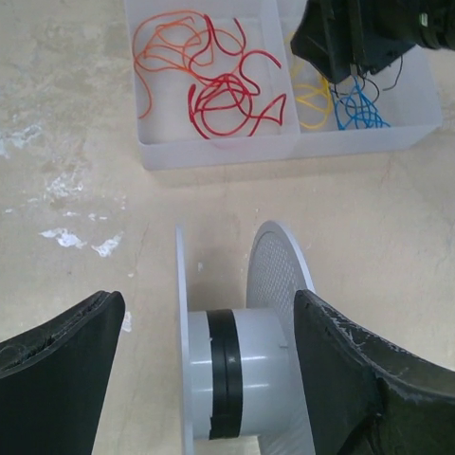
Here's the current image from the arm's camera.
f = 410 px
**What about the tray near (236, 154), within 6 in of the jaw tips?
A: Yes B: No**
B

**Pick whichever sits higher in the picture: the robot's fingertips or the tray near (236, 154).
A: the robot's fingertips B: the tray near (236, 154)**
B

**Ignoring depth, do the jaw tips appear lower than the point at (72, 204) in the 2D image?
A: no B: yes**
B

